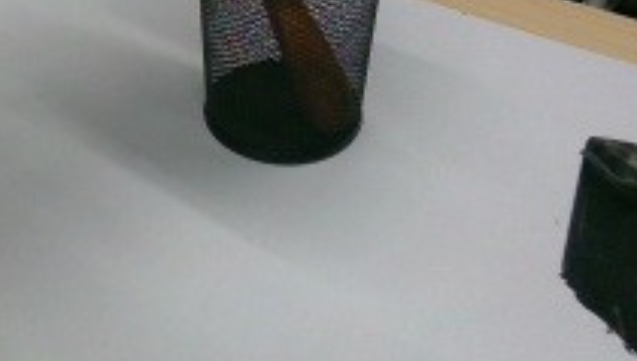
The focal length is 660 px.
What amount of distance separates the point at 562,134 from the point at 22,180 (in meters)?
0.271

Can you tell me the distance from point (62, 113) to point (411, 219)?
0.610 feet

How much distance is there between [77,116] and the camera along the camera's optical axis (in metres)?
0.335

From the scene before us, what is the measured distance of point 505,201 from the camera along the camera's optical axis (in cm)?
32.2

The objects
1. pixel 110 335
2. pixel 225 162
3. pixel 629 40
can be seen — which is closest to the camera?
pixel 110 335

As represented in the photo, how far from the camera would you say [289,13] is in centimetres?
26.5

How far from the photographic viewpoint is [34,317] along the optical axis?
9.79 inches

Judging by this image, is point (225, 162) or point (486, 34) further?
point (486, 34)

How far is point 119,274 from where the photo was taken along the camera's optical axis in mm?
267

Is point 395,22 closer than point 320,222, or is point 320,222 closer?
point 320,222

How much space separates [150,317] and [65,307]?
34 mm

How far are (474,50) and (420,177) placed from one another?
0.123m

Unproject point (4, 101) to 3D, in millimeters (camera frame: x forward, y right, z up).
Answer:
(337, -172, 43)

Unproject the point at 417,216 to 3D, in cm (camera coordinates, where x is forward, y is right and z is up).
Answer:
(30.9, 4.2, -1.5)

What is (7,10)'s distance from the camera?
15.87 inches

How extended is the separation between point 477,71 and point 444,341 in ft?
0.603

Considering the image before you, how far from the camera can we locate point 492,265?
0.964 feet

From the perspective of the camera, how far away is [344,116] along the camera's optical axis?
324 millimetres

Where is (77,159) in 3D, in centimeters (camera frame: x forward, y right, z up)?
(31.2, -11.9, 1.0)

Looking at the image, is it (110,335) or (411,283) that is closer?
(110,335)

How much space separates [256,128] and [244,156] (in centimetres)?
1.9

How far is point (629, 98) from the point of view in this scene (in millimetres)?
388

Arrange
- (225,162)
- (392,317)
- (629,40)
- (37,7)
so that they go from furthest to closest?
(629,40) > (37,7) > (225,162) > (392,317)
